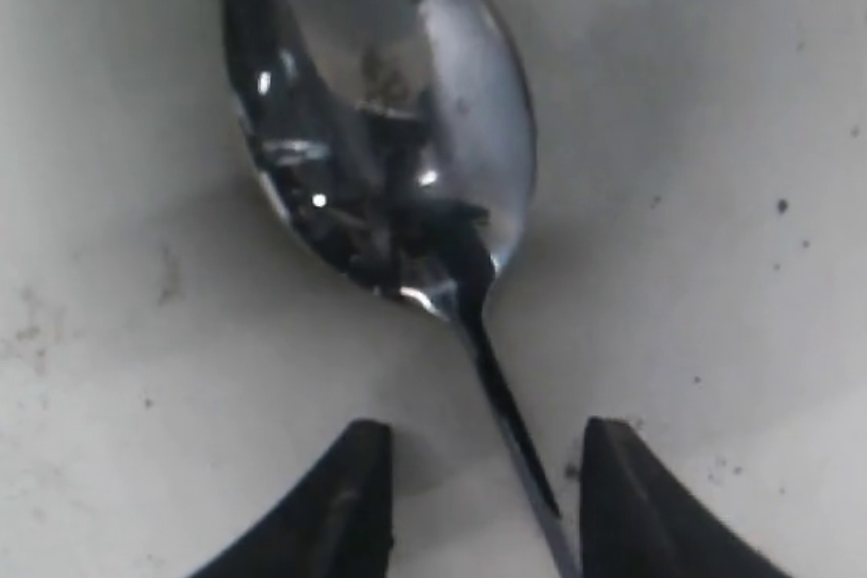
Determine, in the wrist camera frame, whether the TCP must shift up or down to point straight at the spoon at column 375, row 72.
Up
distance camera the spoon at column 375, row 72
0.101 m
Compared with the jaws, is the spoon at column 375, row 72 on the left or the right?
Left
